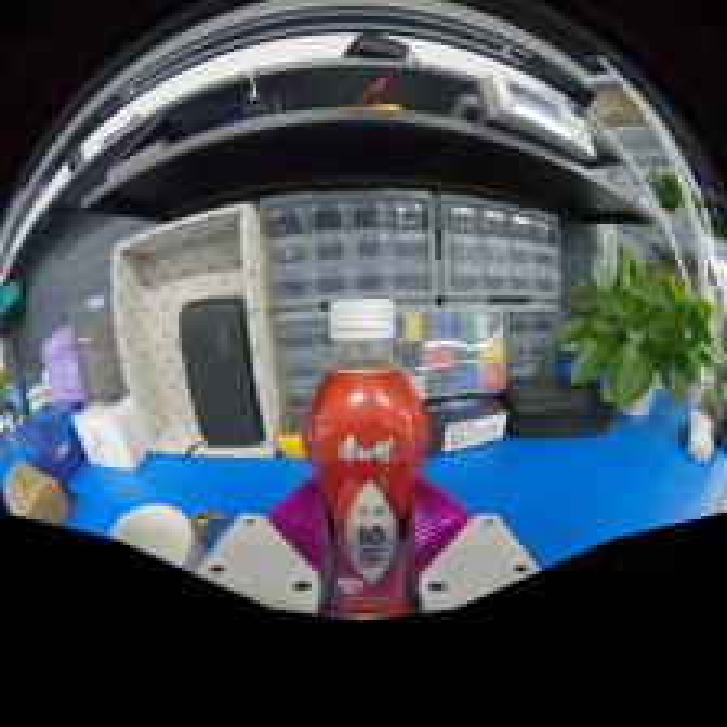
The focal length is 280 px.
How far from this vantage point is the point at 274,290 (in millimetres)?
423

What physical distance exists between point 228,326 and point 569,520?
1.545 ft

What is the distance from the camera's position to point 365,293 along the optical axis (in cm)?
44.1

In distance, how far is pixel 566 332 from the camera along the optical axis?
39.8 centimetres

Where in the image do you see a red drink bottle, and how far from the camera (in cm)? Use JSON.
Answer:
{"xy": [365, 439], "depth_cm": 9.5}

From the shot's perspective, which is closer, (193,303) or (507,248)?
(193,303)

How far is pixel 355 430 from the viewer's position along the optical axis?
0.10 meters

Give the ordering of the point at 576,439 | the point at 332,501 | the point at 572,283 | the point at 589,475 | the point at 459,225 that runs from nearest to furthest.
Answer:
the point at 332,501, the point at 589,475, the point at 576,439, the point at 459,225, the point at 572,283

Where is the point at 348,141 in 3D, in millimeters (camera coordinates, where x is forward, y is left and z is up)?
(303, 23, 306)

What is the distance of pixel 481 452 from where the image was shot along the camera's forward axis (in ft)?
1.21

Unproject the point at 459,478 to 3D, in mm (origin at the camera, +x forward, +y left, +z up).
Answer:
(322, -118, -147)

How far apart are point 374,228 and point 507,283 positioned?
26.1cm

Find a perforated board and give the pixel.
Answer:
[69,254]

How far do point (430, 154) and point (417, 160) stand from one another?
0.126 ft

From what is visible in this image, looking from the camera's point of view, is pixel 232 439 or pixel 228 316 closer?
pixel 228 316

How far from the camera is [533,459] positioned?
1.089 ft

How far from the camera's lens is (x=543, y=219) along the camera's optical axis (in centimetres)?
42.6

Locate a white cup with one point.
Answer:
(150,530)

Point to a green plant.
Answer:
(640, 326)

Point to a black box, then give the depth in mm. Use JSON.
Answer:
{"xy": [219, 368], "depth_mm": 346}

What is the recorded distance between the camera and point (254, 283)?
0.33 meters

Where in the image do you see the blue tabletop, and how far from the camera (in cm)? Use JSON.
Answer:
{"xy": [537, 481], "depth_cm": 28.6}

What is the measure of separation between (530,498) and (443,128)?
462 millimetres
